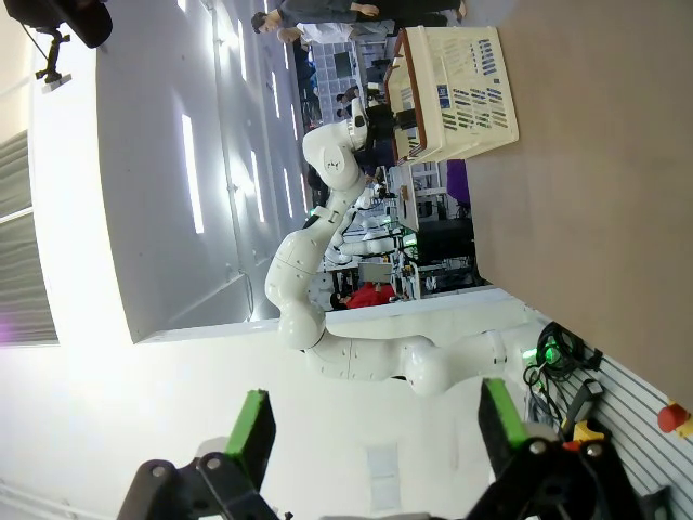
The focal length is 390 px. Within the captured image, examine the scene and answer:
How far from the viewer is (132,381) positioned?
205.2 cm

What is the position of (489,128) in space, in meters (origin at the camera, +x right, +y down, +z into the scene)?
(0.286, -0.271, 0.694)

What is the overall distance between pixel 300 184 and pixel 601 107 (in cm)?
662.3

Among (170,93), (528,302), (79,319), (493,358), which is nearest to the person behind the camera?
(528,302)

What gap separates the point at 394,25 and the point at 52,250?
3.27 meters

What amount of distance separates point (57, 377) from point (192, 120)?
2.45m

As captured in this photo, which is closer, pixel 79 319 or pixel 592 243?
pixel 592 243

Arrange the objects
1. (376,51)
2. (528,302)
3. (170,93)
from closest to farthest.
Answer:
(528,302) < (170,93) < (376,51)

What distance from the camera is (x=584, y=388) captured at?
68.4cm

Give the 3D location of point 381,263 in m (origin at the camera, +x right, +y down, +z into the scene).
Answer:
(0.371, -0.031, 3.847)

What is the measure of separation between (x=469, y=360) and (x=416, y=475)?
1537mm

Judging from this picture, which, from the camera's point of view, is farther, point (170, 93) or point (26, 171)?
point (170, 93)

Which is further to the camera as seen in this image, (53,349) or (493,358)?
(53,349)

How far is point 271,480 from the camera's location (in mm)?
2121

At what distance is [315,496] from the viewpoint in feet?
6.99

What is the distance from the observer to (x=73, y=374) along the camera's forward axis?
6.816 ft

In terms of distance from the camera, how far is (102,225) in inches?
74.97

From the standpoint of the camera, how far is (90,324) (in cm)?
200.7

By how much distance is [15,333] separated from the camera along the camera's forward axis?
2151 mm

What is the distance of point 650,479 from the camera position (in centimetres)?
46.7

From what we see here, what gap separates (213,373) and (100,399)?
3.028 ft

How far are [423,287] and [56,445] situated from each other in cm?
353.7

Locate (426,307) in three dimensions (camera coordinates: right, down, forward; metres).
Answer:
(0.427, 0.210, 1.995)
